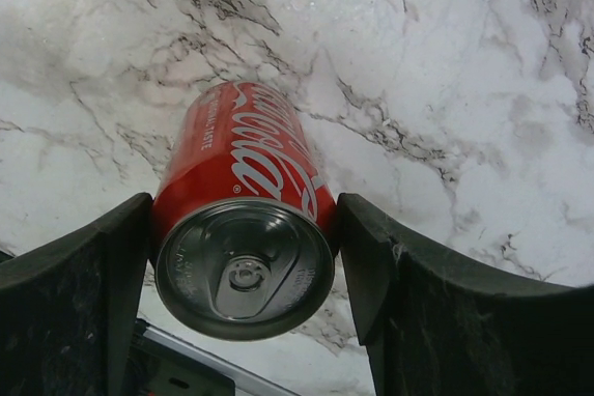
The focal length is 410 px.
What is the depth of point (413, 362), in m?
0.079
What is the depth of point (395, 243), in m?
0.094
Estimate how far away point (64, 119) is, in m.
0.218
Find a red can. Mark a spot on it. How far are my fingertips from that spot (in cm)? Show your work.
Where the fingertips would meet: at (245, 199), depth ≈ 14.9 cm
Red can: at (245, 208), depth ≈ 11.7 cm
Ahead = object depth - fingertip depth = 11.7 - 14.9 = -3.2 cm
Right of the fingertips ≈ 0.1 cm
Down from the fingertips ≈ -0.1 cm
Distance = sqrt(ahead^2 + right^2 + down^2) = sqrt((-3.2)^2 + 0.1^2 + (-0.1)^2) = 3.2 cm
